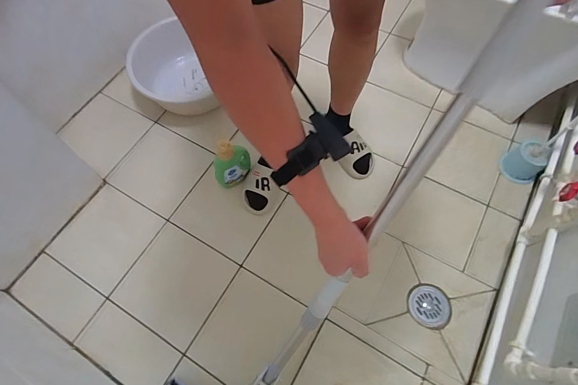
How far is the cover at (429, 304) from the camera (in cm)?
97.6
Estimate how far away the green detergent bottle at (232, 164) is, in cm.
106.5
